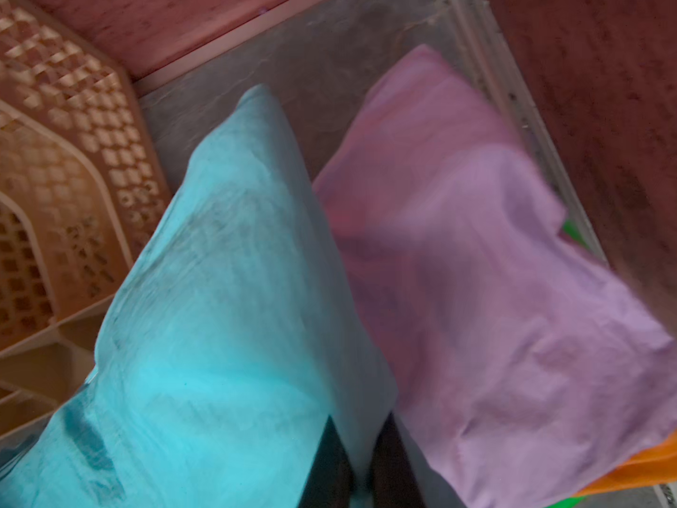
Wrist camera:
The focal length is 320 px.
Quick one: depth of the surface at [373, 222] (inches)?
~8.3 inches
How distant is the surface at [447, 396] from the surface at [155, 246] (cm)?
~20.0 centimeters
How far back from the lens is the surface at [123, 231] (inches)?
~11.6 inches
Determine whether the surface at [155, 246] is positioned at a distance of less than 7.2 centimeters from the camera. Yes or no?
no
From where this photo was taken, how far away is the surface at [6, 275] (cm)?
~35.8 centimeters
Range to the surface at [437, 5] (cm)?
~34.5 centimeters
